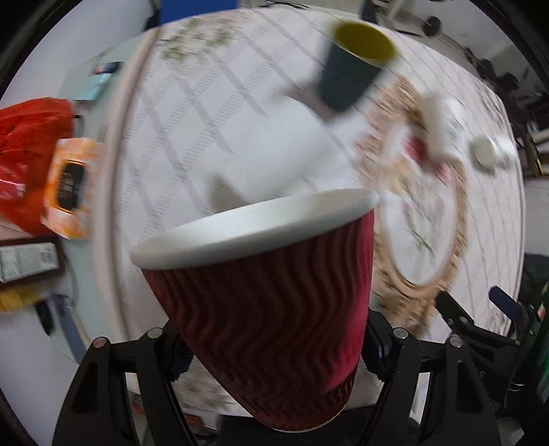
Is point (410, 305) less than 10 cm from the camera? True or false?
false
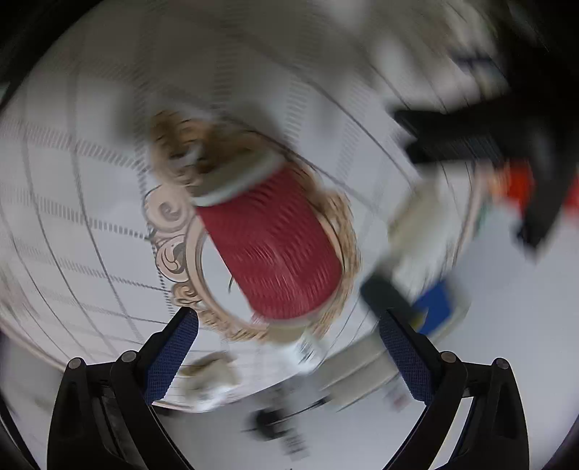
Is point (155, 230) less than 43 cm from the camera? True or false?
true
